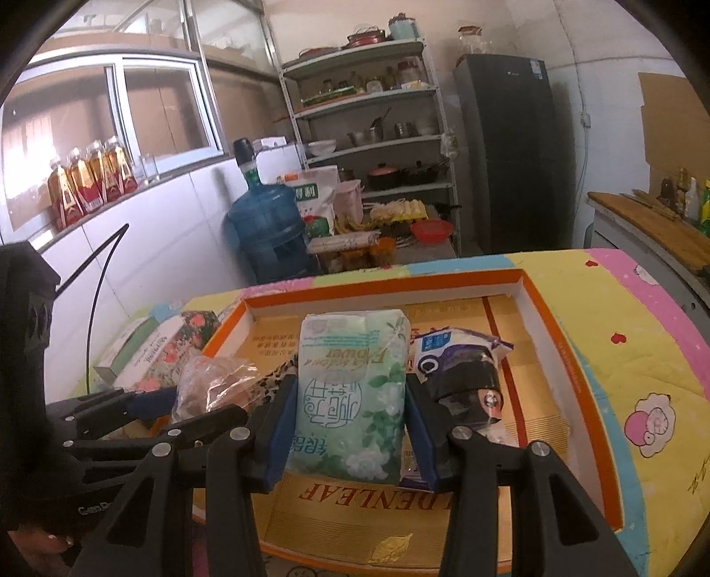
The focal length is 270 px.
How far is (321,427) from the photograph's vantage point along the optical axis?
0.10 meters

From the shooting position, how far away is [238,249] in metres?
0.98

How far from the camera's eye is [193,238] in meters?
0.75

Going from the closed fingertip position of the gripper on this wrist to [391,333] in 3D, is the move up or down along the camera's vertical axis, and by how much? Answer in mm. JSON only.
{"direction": "up", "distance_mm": 27}

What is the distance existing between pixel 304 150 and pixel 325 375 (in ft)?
6.29

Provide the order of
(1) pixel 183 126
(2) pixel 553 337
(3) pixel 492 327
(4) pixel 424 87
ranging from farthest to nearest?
(4) pixel 424 87 → (1) pixel 183 126 → (3) pixel 492 327 → (2) pixel 553 337

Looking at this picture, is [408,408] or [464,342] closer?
[408,408]

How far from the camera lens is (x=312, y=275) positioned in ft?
3.42

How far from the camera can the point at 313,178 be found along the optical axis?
46.09 inches

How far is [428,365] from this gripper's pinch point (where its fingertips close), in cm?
6.0

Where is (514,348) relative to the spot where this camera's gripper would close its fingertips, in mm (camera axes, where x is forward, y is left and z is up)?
(56, -126, 7)

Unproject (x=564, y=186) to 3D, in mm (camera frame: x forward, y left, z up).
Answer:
(1285, -1441, 846)

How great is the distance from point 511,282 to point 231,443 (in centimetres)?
25.0

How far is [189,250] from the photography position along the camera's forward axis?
73.0 centimetres

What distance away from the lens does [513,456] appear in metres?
0.07

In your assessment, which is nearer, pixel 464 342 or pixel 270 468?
pixel 270 468

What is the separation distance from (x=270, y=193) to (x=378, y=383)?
0.93 m

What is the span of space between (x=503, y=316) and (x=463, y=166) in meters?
1.98

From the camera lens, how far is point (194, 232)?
0.75 meters

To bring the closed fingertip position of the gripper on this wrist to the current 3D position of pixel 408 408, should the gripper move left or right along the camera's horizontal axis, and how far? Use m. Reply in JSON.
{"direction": "right", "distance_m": 0.020}

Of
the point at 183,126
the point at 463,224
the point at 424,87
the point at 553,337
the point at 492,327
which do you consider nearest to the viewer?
the point at 553,337

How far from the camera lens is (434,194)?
1792mm

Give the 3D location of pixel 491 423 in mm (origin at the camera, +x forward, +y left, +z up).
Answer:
(115, -69, -56)

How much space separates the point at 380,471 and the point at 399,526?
59mm

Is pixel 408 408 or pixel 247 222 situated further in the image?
pixel 247 222

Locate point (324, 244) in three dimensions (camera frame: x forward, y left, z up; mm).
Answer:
(975, 101, 243)

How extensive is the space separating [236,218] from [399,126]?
1.46m
